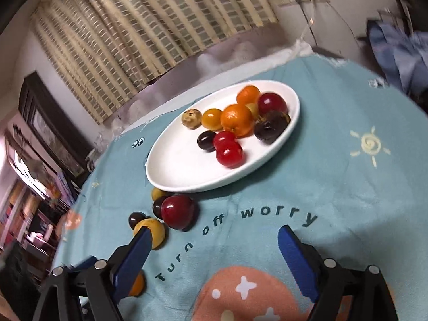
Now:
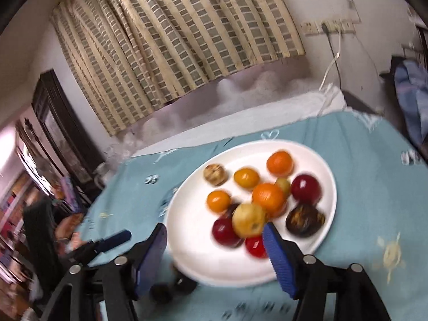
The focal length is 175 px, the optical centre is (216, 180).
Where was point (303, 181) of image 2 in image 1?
[267, 99]
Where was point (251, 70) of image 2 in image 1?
[227, 42]
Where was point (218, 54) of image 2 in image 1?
[194, 30]
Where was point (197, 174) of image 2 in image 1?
[177, 120]
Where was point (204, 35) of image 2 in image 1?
[179, 15]
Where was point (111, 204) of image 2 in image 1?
[101, 175]
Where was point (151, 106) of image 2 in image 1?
[135, 87]
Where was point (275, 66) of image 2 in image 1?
[250, 37]
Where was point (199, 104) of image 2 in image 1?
[181, 80]
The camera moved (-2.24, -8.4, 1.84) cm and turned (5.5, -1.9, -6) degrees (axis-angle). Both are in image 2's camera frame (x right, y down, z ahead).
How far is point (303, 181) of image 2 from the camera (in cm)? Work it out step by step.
In image 1: (267, 99)
Lens distortion: too large to triangulate
Depth ~ 19.3 cm
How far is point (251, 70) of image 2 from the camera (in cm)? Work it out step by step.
In image 1: (227, 42)
Lens distortion: too large to triangulate
Depth ~ 80.9 cm
